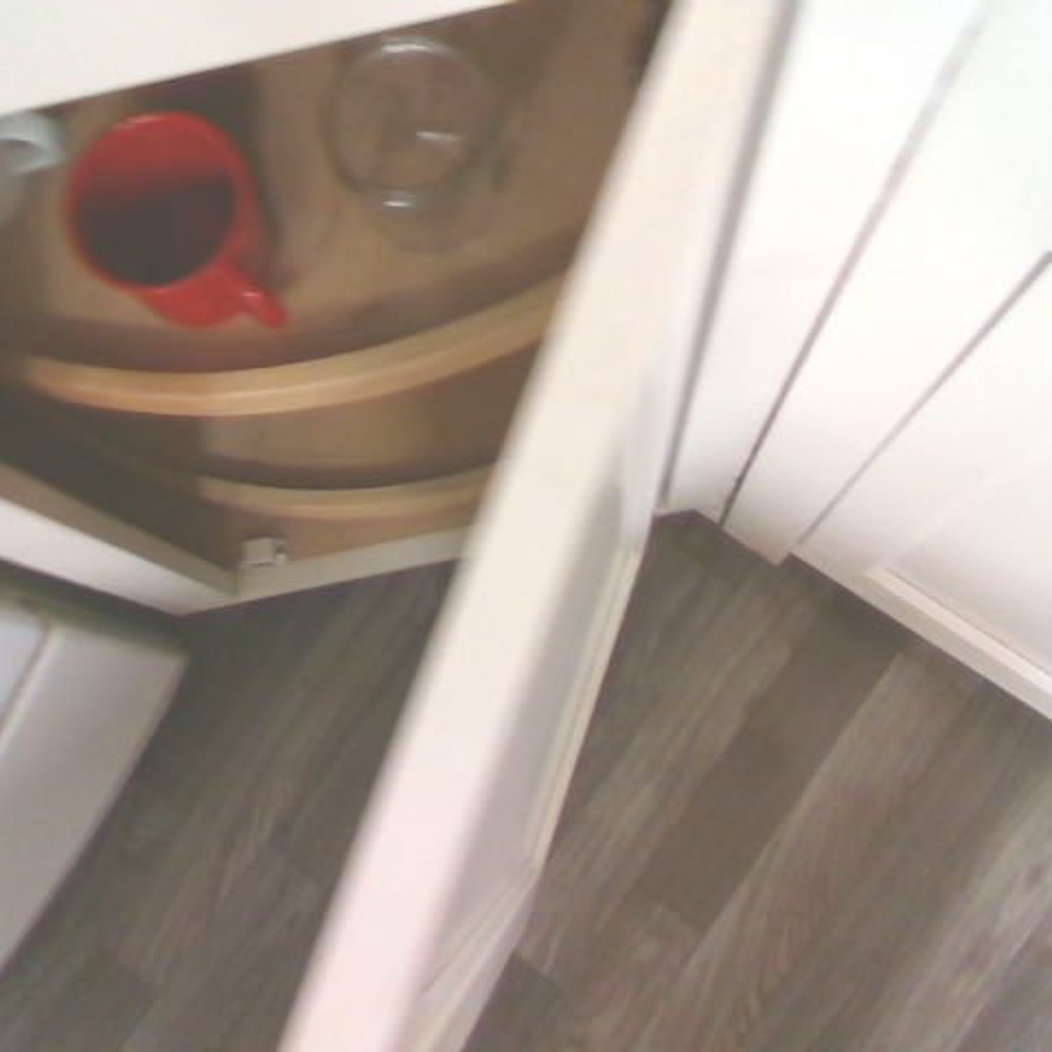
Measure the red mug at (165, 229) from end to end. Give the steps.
Real size ≈ 10.1 cm
Endpoints: (138, 117), (190, 326)
Apparent size = √((190 − 138)² + (326 − 117)²) = 215 px
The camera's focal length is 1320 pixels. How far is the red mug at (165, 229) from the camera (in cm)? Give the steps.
Distance = focal length × real size ÷ apparent size = 1320 × 10.1 ÷ 215 = 62.0 cm
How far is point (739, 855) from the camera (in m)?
1.026
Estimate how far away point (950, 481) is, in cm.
67.0
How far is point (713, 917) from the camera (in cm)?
102.1
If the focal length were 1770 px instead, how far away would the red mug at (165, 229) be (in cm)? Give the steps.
Distance = focal length × real size ÷ apparent size = 1770 × 10.1 ÷ 215 = 83.1 cm
